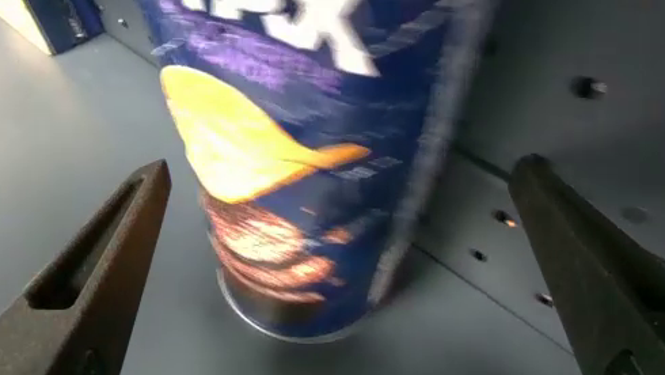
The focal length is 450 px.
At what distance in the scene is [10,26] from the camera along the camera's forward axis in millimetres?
279

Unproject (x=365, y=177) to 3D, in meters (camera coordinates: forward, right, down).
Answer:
(0.091, 0.007, -0.002)

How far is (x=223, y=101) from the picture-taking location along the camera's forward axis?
8.5 cm

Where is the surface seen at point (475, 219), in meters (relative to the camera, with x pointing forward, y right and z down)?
(0.150, 0.048, 0.011)

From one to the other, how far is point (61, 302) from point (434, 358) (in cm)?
12.3

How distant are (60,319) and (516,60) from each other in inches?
4.33

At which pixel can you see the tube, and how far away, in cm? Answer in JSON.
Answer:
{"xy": [301, 150], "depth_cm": 8.5}

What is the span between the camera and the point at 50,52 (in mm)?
257

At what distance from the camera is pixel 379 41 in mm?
64

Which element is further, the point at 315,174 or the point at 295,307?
the point at 295,307

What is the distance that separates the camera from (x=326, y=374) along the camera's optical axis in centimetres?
15.6

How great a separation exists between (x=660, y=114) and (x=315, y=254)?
0.082 metres

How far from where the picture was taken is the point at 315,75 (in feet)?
0.234

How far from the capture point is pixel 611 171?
4.33 inches

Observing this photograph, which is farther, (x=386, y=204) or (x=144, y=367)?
(x=144, y=367)

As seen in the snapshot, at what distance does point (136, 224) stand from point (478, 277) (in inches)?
4.84

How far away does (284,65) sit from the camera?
0.238ft

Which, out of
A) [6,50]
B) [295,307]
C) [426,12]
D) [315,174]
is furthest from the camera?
[6,50]
